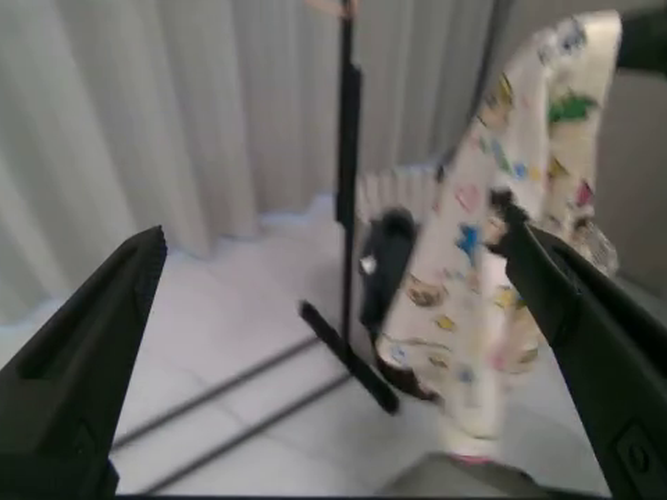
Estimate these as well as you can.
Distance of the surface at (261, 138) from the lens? Around 143.8 cm.
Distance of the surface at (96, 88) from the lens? Around 106.9 cm.
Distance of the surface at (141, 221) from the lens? Around 131.8 cm.
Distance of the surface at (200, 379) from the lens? Around 113.6 cm.
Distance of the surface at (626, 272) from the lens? Around 144.6 cm.
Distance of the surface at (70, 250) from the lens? Around 122.9 cm.
